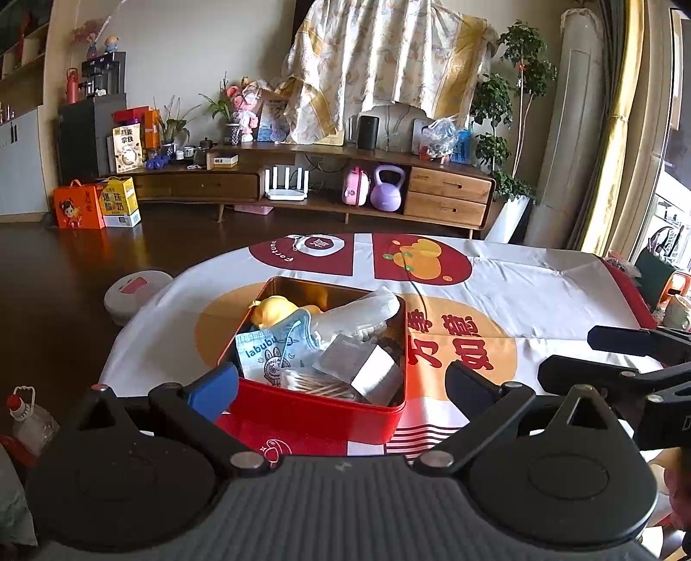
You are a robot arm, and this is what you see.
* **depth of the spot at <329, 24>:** 142.5 cm
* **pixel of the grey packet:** <359, 365>
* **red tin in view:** Y
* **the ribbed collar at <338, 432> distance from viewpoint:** not in the image
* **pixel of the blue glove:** not visible
